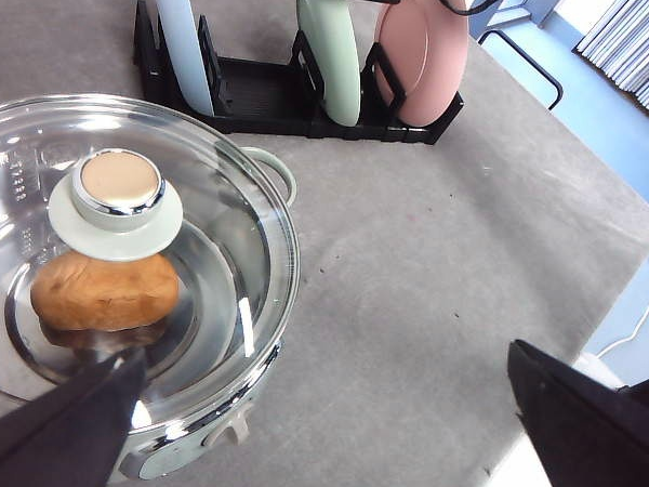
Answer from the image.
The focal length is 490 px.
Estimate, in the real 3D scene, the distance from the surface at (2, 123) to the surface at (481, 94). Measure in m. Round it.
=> about 0.75 m
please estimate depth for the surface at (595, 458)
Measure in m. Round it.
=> about 0.09 m
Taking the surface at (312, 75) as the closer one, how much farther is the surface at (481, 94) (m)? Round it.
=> about 0.25 m
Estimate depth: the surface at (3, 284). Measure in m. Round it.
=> about 0.36 m
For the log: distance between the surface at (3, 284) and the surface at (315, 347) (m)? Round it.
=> about 0.26 m
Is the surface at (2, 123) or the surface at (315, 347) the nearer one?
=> the surface at (2, 123)
